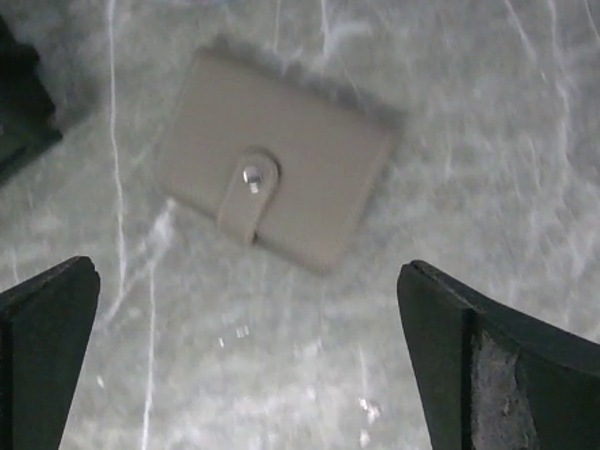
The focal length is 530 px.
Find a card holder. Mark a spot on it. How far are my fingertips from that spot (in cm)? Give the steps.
Where the fingertips would meet: at (256, 264), depth ≈ 14.9 cm
Card holder: at (276, 163), depth ≈ 25.1 cm
Ahead = object depth - fingertip depth = 25.1 - 14.9 = 10.2 cm
Right of the fingertips ≈ 0.8 cm
Down from the fingertips ≈ -3.6 cm
Straight-line distance = √(ahead² + right² + down²) = √(10.2² + 0.8² + (-3.6)²) = 10.8 cm
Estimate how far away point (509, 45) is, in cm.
23.0
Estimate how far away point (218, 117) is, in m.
0.258
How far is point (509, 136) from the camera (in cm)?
23.6
